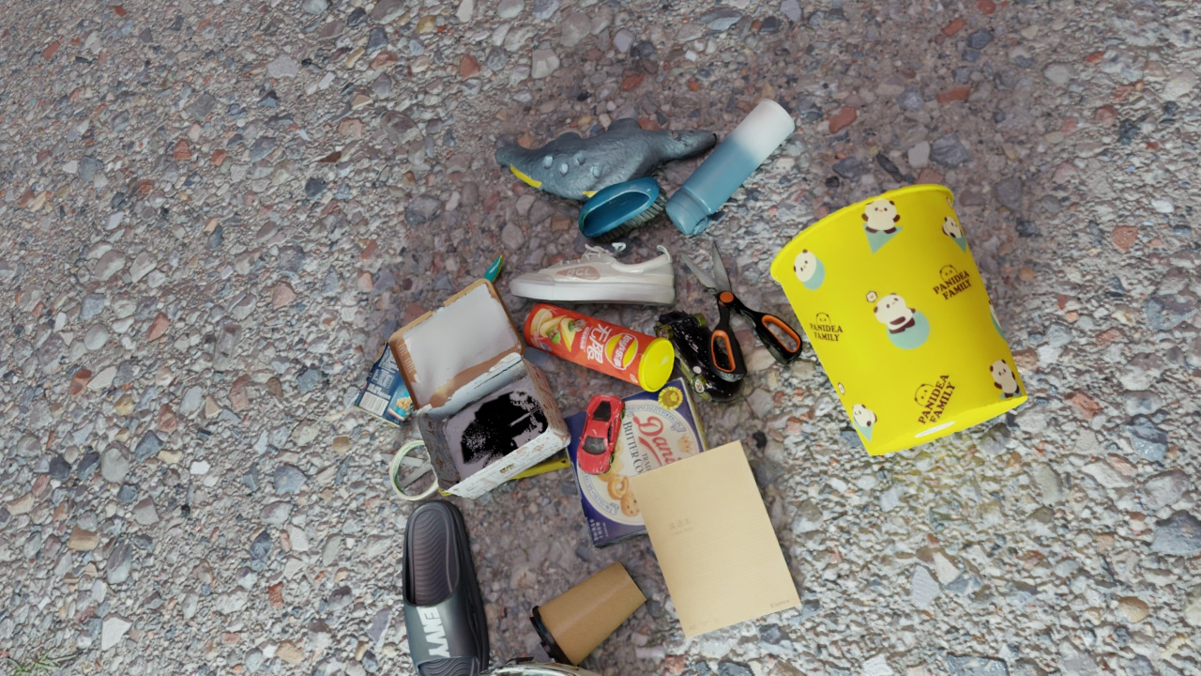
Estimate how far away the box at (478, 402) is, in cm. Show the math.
Edges: (426, 313), (515, 476)
True span across the line of sight ≈ 25.4 cm
Span in pixels = √((515 - 426)² + (476 - 313)²) = 186 px
Focal length ≈ 860 px
Depth = focal length × true span / span in pixels = 860 × 25.4 / 186 = 117.4 cm
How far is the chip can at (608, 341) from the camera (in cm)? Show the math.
Edges: (526, 316), (672, 372)
True span across the line of sight ≈ 21.4 cm
Span in pixels = √((672 - 526)² + (372 - 316)²) = 156 px
Depth = focal length × true span / span in pixels = 860 × 21.4 / 156 = 118.0 cm
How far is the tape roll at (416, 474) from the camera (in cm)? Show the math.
Edges: (404, 443), (426, 499)
True span across the line of sight ≈ 8.5 cm
Span in pixels = √((426 - 404)² + (499 - 443)²) = 60 px
Depth = focal length × true span / span in pixels = 860 × 8.5 / 60 = 121.8 cm
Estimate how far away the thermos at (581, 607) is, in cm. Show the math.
Edges: (542, 645), (635, 583)
True span across the line of sight ≈ 14.1 cm
Span in pixels = √((635 - 542)² + (645 - 583)²) = 112 px
Depth = focal length × true span / span in pixels = 860 × 14.1 / 112 = 108.3 cm
